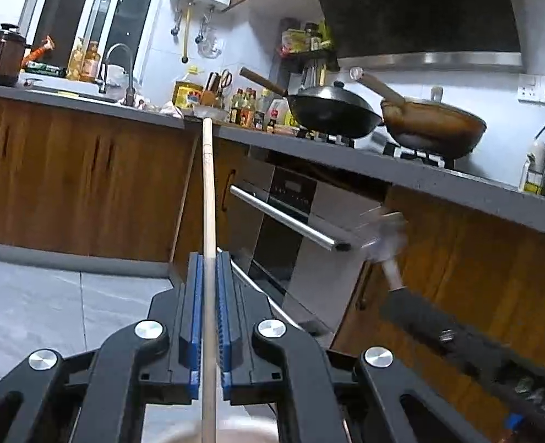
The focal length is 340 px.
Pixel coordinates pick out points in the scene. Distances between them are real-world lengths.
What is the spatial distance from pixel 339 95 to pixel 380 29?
386 millimetres

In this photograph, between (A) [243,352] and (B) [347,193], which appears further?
(B) [347,193]

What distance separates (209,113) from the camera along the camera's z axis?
5.593ft

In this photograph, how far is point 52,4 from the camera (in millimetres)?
1393

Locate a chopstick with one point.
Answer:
(206, 207)

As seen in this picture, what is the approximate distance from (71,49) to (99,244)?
121.1 cm

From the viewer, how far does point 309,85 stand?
64.73 inches

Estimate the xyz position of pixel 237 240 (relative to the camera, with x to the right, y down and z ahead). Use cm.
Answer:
(-11.0, 6.2, 107.9)

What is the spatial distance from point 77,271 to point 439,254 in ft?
4.783

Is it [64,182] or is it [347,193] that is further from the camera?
[64,182]

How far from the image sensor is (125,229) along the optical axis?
1.432 m

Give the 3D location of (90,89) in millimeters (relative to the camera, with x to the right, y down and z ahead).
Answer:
(-979, -717, 1556)

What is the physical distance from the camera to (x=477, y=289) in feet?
1.458

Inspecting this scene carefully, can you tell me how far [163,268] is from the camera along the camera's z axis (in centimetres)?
159.1

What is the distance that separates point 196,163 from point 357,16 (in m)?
0.950

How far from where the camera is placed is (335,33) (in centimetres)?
133.3

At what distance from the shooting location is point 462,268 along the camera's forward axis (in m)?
0.472
